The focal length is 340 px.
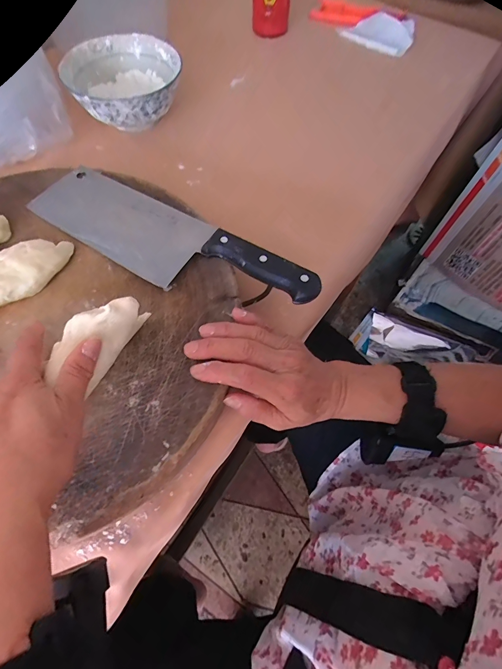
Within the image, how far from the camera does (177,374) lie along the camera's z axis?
269 millimetres

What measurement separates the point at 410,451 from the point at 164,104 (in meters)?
0.496

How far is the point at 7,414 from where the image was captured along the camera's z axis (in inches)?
7.50

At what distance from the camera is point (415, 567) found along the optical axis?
0.242m

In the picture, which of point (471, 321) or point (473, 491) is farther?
point (471, 321)

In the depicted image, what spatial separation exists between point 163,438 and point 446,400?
0.794ft

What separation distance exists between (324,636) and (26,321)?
1.128 ft

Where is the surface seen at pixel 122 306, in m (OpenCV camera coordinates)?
(-0.094, -0.020, 0.248)

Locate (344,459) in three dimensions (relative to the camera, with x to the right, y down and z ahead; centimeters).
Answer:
(11.0, 14.7, 39.7)

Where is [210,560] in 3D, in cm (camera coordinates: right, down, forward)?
(-10.0, 56.2, 83.9)

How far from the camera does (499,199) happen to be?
0.659 meters

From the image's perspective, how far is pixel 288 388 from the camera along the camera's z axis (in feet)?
0.876

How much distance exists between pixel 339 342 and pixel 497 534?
0.289 metres

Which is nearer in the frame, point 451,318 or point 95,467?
point 95,467

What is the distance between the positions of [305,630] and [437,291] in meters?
0.915

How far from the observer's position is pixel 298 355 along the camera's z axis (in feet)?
0.932

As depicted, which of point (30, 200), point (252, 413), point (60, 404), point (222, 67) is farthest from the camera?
point (222, 67)

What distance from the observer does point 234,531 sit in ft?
2.858

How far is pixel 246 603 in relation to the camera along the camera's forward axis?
2.641 feet

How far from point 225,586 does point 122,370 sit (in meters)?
0.798

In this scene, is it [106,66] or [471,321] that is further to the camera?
[471,321]

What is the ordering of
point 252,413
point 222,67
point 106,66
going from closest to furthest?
1. point 252,413
2. point 106,66
3. point 222,67

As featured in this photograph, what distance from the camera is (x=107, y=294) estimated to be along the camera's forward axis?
0.989 feet
